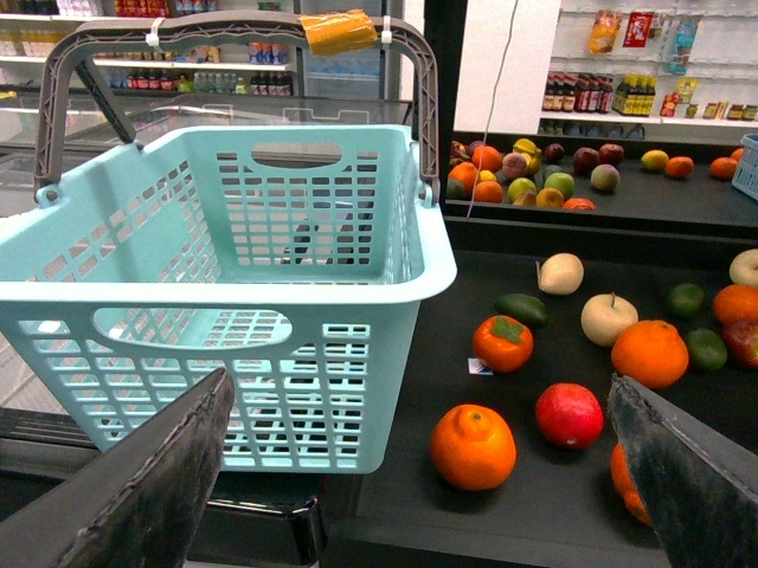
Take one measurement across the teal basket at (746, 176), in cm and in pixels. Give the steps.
Actual span ≈ 16.5 cm
Edges: (744, 136), (744, 192)
Span in pixels = 192 − 136 = 56 px
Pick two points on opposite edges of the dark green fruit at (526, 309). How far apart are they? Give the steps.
Actual span ≈ 8.2 cm
Edges: (500, 297), (547, 319)
Span in pixels = √((547 − 500)² + (319 − 297)²) = 52 px
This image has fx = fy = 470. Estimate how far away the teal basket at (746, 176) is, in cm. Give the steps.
Distance from the camera = focal length × actual span ÷ span in pixels = 470 × 16.5 ÷ 56 = 138.5 cm
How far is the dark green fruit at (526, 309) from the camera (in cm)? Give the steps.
Distance from the camera = focal length × actual span ÷ span in pixels = 470 × 8.2 ÷ 52 = 74.1 cm
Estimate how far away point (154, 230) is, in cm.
42.9
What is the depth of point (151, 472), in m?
0.070
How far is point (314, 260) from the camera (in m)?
0.593
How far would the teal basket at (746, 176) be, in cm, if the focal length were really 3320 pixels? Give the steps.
Distance from the camera = focal length × actual span ÷ span in pixels = 3320 × 16.5 ÷ 56 = 978.2 cm
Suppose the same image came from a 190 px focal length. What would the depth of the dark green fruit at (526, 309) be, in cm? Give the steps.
Distance from the camera = focal length × actual span ÷ span in pixels = 190 × 8.2 ÷ 52 = 30.0 cm
